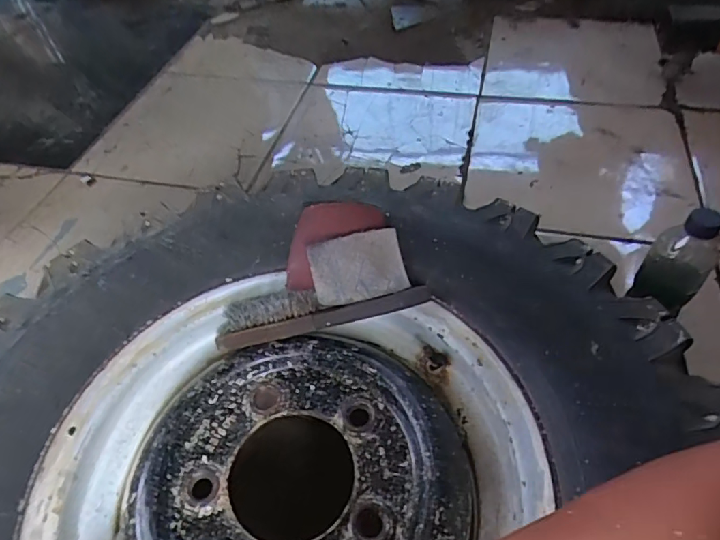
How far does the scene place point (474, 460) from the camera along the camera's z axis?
0.480m

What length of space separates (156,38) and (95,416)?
113.9 centimetres

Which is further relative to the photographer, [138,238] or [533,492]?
[138,238]

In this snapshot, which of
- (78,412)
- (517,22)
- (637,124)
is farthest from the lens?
(517,22)

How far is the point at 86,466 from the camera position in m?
0.462

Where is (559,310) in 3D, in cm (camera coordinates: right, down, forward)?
(19.1, 3.9, 47.4)

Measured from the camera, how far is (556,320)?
469 mm

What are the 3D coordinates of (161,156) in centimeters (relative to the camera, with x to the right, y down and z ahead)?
(-41.2, -23.6, 102.6)

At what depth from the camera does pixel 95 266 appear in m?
0.557

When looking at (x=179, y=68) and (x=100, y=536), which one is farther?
(x=179, y=68)

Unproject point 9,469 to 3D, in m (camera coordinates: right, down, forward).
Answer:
(-0.307, 0.175, 0.433)

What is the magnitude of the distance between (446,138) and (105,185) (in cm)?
70.2

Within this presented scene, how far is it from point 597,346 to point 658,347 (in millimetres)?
64

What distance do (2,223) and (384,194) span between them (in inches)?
30.88

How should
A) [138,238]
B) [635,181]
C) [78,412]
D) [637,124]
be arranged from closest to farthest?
[78,412] → [138,238] → [635,181] → [637,124]

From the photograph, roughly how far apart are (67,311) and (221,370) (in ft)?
0.579

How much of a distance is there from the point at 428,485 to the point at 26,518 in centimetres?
34.0

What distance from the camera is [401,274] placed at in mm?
539

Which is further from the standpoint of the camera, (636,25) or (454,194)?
(636,25)

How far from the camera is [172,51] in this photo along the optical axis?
4.342 feet

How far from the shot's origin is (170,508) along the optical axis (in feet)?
1.431

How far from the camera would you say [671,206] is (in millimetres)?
826

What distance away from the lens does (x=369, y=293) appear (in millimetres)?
531
